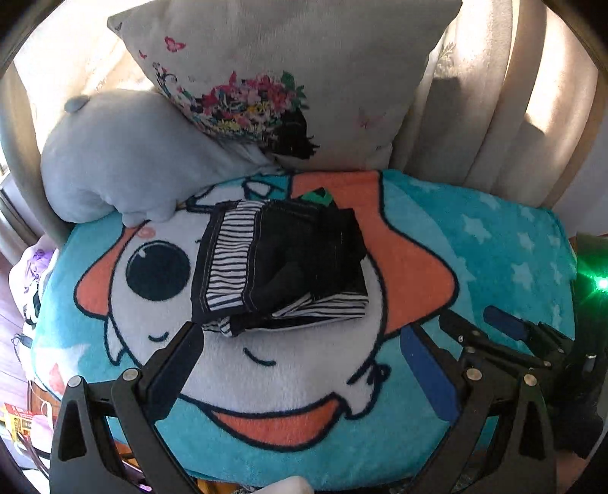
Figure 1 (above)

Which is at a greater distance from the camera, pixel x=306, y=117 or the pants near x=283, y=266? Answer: pixel x=306, y=117
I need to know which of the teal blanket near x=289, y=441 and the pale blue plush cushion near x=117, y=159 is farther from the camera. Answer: the pale blue plush cushion
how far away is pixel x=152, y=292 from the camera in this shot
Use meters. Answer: 0.24 meters
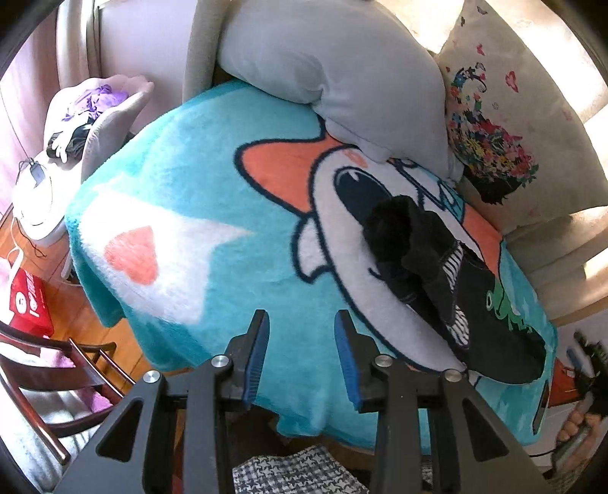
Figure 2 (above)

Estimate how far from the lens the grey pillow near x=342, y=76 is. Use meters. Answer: 0.22 meters
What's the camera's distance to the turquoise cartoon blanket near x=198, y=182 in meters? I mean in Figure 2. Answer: 0.20 meters
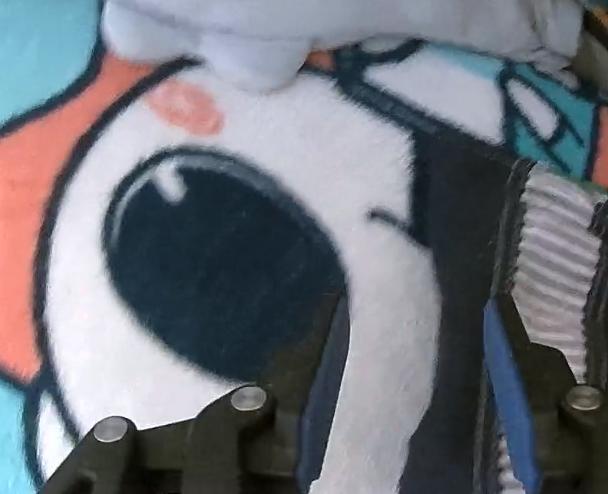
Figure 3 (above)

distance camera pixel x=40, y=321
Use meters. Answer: 0.17 meters
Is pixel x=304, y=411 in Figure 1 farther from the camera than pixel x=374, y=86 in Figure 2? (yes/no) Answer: no
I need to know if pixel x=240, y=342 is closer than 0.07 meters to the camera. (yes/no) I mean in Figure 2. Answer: no
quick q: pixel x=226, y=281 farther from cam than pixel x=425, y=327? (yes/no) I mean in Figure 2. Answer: no
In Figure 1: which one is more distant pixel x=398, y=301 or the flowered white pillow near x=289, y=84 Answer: pixel x=398, y=301
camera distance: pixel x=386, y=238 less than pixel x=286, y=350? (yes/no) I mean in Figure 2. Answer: no
